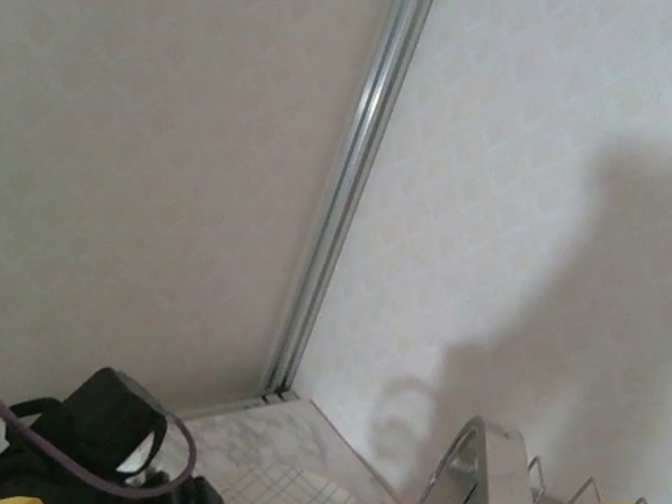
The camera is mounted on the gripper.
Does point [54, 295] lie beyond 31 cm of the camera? Yes.
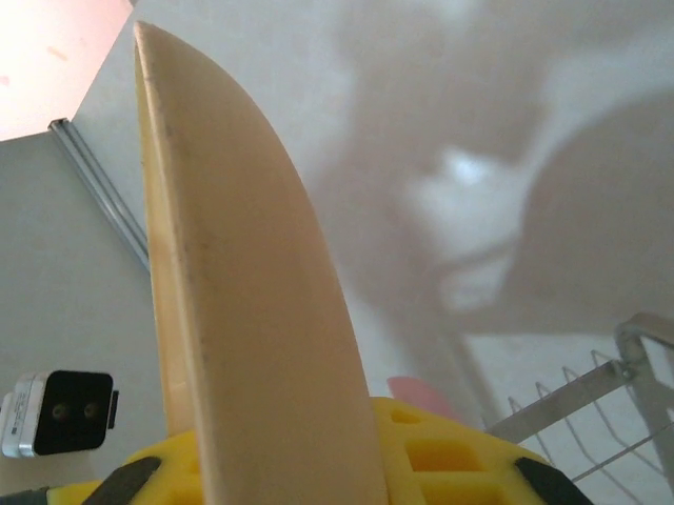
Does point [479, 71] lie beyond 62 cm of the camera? No.
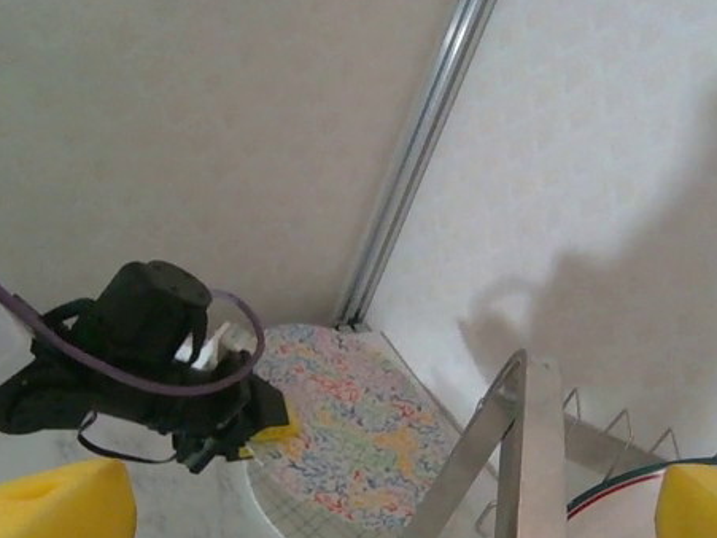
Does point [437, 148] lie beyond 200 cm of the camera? No.
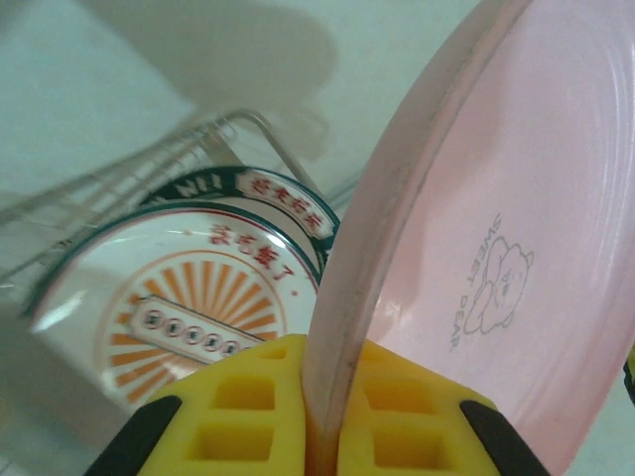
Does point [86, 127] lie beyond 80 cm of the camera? No.
